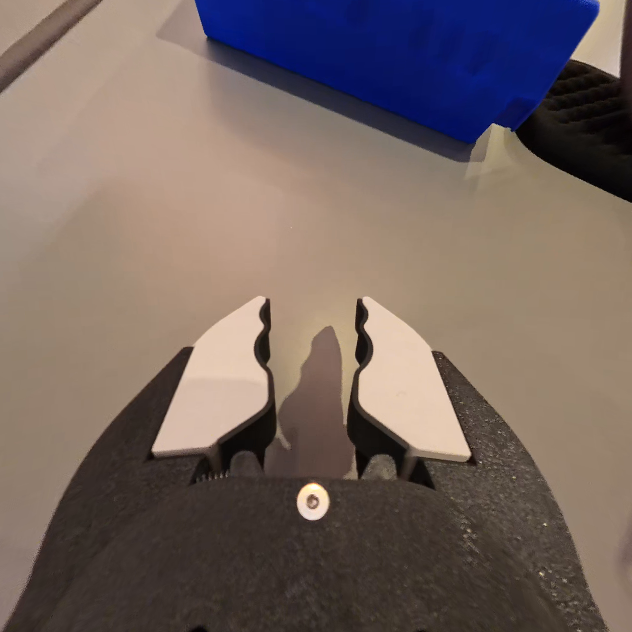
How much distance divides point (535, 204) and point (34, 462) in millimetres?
409

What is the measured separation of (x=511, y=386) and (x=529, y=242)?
12.6 centimetres

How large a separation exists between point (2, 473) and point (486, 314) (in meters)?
0.32

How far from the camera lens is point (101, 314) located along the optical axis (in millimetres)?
170

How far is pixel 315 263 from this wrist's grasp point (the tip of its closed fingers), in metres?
0.06

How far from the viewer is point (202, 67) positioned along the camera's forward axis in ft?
0.76

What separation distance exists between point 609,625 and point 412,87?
15.51 inches

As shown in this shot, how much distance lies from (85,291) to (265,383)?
6.61 inches

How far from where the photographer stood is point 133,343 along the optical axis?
6.61 inches

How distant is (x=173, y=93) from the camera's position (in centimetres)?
22.1

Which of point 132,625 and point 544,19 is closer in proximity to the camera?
point 132,625

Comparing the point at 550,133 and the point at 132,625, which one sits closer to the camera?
the point at 132,625

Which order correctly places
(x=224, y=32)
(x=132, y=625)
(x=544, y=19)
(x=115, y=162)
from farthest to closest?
1. (x=224, y=32)
2. (x=115, y=162)
3. (x=544, y=19)
4. (x=132, y=625)

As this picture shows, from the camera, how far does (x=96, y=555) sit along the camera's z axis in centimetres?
4.5

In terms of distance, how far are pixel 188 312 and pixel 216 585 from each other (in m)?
0.16

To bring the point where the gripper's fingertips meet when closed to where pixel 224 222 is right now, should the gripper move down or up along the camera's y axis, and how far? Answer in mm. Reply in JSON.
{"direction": "up", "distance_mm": 62}

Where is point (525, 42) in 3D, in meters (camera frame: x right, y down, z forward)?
(0.134, -0.175, 0.169)

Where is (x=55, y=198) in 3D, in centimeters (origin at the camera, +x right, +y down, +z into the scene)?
(-18.2, -8.2, 18.5)

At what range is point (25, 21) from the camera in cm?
22.0

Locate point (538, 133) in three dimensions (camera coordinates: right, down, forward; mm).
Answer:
(207, -170, 247)

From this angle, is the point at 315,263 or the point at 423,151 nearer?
the point at 315,263

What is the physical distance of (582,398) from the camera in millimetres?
198

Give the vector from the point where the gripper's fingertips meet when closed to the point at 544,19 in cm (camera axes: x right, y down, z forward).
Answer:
(13.7, -16.8, 1.3)

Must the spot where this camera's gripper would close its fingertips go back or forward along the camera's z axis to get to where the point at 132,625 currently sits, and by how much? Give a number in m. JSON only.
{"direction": "back", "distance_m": 0.108}

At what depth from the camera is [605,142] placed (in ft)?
0.80

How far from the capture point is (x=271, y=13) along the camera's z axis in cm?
20.5

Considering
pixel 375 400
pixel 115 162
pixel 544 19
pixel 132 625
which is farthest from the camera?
pixel 115 162
